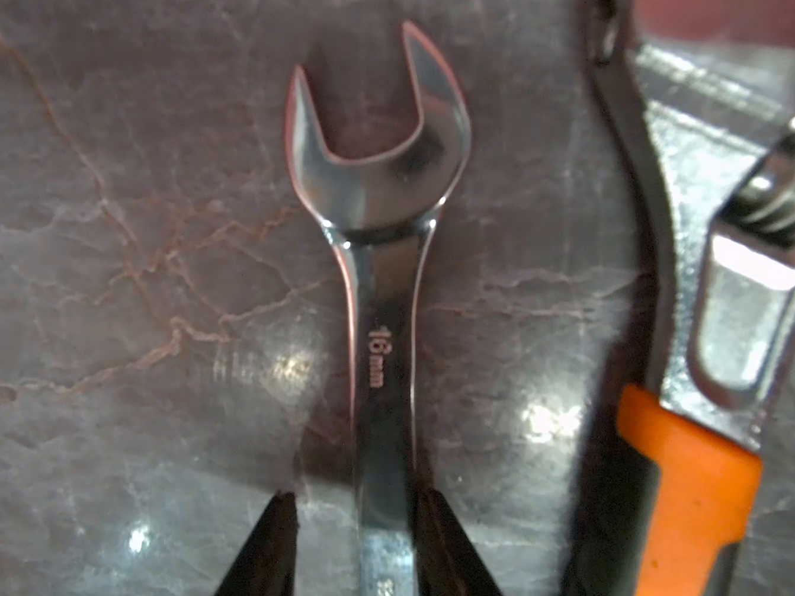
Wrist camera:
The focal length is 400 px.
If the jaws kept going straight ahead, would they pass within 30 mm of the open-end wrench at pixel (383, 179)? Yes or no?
no
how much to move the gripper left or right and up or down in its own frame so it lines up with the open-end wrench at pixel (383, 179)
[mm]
Right 5 mm / up 71 mm.
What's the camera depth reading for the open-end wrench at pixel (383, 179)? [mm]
About 73 mm.
